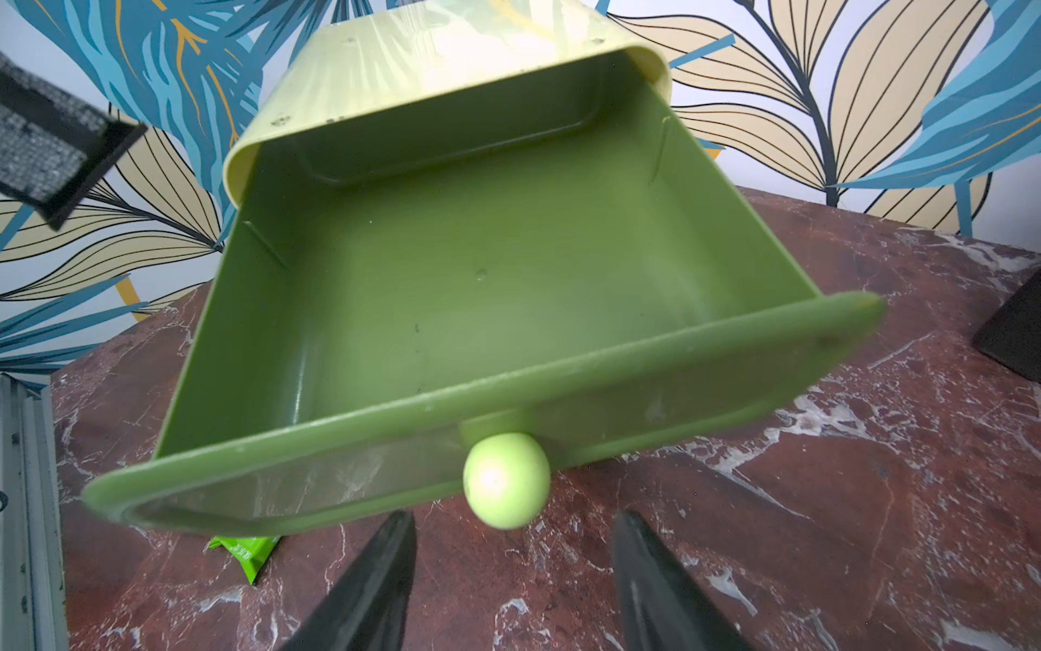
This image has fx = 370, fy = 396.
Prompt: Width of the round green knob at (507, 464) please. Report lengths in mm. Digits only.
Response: 21

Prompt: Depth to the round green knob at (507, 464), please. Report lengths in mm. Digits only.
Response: 88

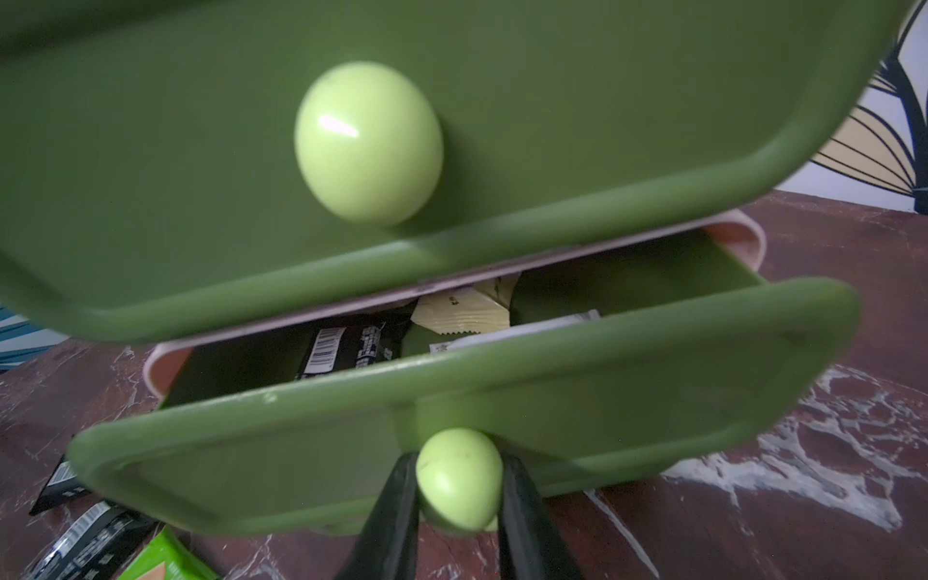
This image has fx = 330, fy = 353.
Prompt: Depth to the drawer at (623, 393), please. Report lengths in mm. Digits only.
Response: 86

